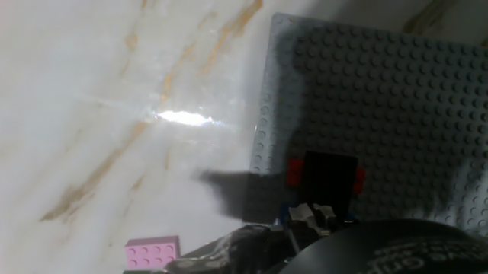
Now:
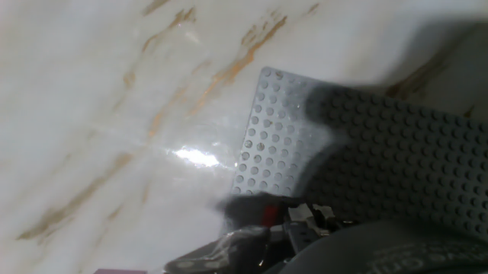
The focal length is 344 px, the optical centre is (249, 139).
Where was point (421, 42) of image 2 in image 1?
out of view
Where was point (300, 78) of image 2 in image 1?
[313, 23]
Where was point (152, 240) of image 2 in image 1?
[180, 204]
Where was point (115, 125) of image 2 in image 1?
[124, 93]
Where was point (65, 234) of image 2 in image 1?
[90, 209]
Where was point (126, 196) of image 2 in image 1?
[146, 165]
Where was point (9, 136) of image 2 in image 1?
[11, 117]
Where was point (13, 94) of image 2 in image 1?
[6, 72]
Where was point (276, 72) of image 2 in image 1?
[288, 18]
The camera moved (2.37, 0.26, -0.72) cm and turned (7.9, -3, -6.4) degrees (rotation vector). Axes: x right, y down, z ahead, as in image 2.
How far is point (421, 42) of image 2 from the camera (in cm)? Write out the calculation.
Same point in image 1: out of view, so can't triangulate
Depth: about 22.2 cm
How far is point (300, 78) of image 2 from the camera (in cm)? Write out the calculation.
Same point in image 1: (313, 23)
Lens distortion: small
Corrected for the turn = (313, 23) rotated by (-7.9, 3, 6.4) degrees = (339, 81)
Shift in x = 339 - 300 = 39 px
Pixels from centre = 339 - 249 = 90 px
Depth = (focal length * move right - pixels from centre * move ahead) / shift = (344 * 2.37 - 90 * (-0.72)) / 39 = (815.28 - (-64.8)) / 39 = 880.08 / 39 = 22.6 cm
